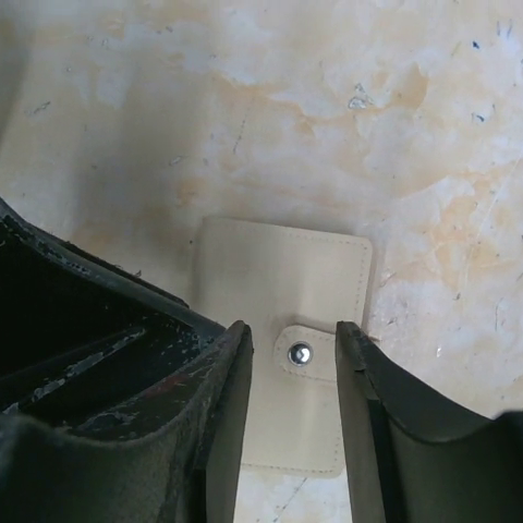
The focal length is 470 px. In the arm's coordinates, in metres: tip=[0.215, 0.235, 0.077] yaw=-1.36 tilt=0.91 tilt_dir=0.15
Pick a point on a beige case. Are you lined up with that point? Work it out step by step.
Beige case: at (279, 275)
Where the gripper would land if it went straight down: (286, 315)
Offset right in the picture: about -0.003 m
Offset up in the picture: about 0.018 m
Picture right, in the arm's axes = (cos(yaw), sin(yaw)) = (cos(-1.36), sin(-1.36)) = (0.209, -0.978)
Picture up, in the arm's axes = (-sin(yaw), cos(yaw)) = (0.978, 0.209)
Move = offset right * picture right + offset up * picture up = -0.003 * (0.209, -0.978) + 0.018 * (0.978, 0.209) = (0.017, 0.007) m
Goal = tip + move = (0.215, 0.235) + (0.017, 0.007) = (0.232, 0.242) m
Length of the move = sqrt(0.017^2 + 0.007^2) = 0.018 m
Lined up (within 0.02 m)? 0.018 < 0.02, so yes
